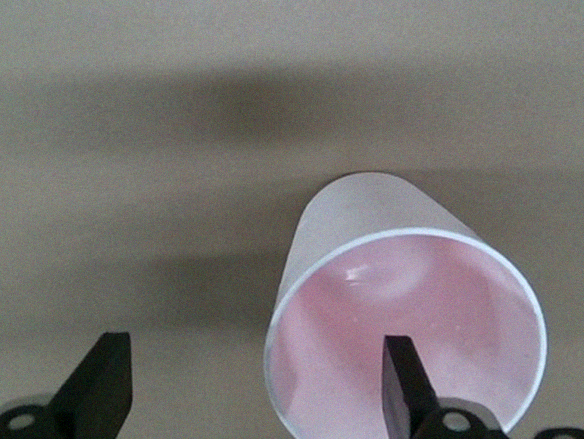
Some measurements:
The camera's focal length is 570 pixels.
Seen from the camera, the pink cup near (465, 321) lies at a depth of 19.2 centimetres.
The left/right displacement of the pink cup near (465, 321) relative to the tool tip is 6.9 centimetres to the right.
